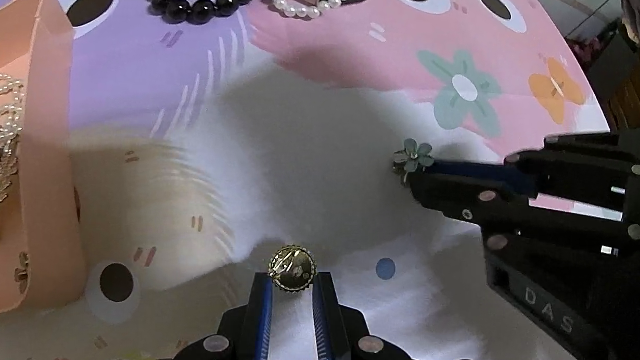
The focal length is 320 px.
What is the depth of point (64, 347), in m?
0.117
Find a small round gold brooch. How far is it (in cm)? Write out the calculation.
Position in the image: (292, 269)
Endpoints: (283, 289), (301, 247)
Apparent span = √((301 − 283)² + (289 − 247)²) = 46 px
True span ≈ 1.8 cm
Distance from the camera = focal length × true span / apparent span = 320 × 1.8 / 46 = 12.5 cm
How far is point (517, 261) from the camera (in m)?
0.074
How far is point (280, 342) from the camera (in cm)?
13.2
